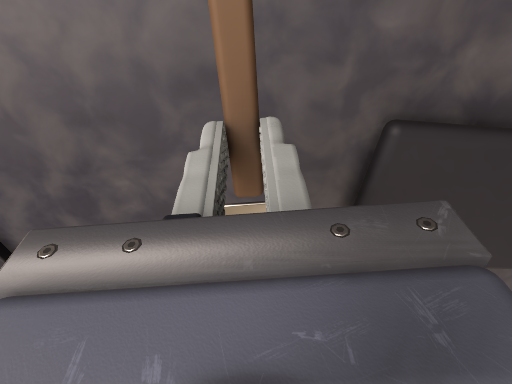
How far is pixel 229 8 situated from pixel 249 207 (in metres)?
0.11

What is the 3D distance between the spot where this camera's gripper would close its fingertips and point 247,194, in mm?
37

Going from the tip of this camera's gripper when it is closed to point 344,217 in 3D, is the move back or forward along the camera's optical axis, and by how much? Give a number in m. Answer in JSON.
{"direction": "back", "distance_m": 0.085}

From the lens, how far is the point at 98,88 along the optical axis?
23.7 cm

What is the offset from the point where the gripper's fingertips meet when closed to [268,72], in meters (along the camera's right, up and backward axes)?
(0.016, 0.063, -0.073)

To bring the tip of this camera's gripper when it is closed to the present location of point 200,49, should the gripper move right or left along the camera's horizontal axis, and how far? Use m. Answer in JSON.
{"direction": "left", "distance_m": 0.034}

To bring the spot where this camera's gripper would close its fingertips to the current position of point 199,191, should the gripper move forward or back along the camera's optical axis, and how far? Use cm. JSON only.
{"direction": "back", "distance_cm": 5.3}

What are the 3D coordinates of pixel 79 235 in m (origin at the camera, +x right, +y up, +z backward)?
(-0.045, -0.011, -0.077)

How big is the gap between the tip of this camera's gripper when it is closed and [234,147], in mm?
8

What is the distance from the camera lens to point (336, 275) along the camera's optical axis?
63 millimetres

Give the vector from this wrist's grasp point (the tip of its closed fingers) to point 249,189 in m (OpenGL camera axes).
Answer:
(0.003, -0.028, -0.017)

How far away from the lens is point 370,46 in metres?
0.23

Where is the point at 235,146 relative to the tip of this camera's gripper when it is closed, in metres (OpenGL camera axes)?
(-0.004, -0.006, 0.001)

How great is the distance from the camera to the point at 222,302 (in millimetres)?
59

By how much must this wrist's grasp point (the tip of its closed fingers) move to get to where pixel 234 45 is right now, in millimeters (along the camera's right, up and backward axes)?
(-3, 33, 32)

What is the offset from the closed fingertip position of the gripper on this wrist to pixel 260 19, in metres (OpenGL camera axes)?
(0.010, 0.091, -0.050)

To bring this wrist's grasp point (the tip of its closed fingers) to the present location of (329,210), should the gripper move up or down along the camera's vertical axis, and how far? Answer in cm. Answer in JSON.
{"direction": "down", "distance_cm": 3.5}

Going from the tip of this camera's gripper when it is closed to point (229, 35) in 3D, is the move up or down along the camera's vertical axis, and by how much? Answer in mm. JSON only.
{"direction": "up", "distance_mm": 36}

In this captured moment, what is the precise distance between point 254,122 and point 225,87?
2.2cm
